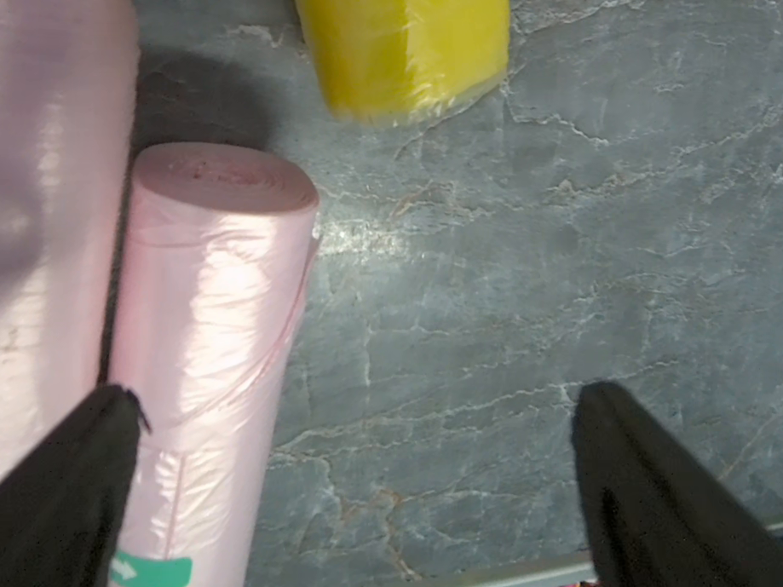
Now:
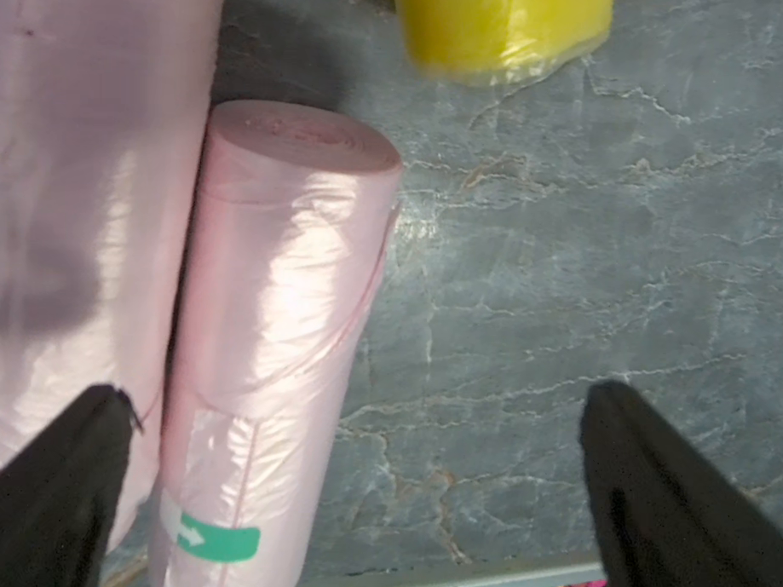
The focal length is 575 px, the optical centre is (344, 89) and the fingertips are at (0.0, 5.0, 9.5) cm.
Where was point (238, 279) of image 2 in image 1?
[159, 319]
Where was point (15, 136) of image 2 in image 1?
out of view
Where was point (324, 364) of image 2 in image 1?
[248, 395]
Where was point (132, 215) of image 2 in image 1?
[50, 264]
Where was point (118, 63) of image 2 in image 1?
[29, 124]
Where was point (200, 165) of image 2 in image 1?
[123, 210]
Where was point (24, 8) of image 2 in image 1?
out of view
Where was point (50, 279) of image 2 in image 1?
out of view
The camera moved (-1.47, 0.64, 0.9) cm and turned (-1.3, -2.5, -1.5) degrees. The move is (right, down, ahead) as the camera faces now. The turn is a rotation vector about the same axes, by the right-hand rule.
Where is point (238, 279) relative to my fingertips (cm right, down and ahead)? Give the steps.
Same point in image 1: (159, 319)
Lens distortion: small
Corrected for the turn = (159, 319) rotated by (1.3, 2.5, 1.5) degrees = (182, 297)
Parallax in x = 182 - 238 = -56 px
Pixels from centre = 182 - 344 = -162 px
Depth = (focal length * move right - pixels from centre * move ahead) / parallax = (575 * (-1.47) - (-162) * 0.9) / (-56) = (-845.25 - (-145.8)) / (-56) = -699.45 / (-56) = 12.5 cm
Right of the camera ~ -2.3 cm
Down from the camera ~ 3.9 cm
Offset = (right, down, depth) - fingertips = (-2.3, 3.9, 12.5) - (0.0, 5.0, 9.5) = (-2.3, -1.1, 3.0) cm
Between the fingers? no
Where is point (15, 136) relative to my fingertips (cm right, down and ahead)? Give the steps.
Same point in image 1: out of view, so can't triangulate
Depth by eye ~ 9.8 cm
Right of the camera = (x - centre x) * depth / focal length = (15 - 344) * 9.8 / 575 = -5.6 cm
Down from the camera = (y - centre y) * depth / focal length = (136 - 89) * 9.8 / 575 = 0.8 cm
Offset = (right, down, depth) - fingertips = (-5.6, 0.8, 9.8) - (0.0, 5.0, 9.5) = (-5.6, -4.2, 0.3) cm
Between the fingers? no
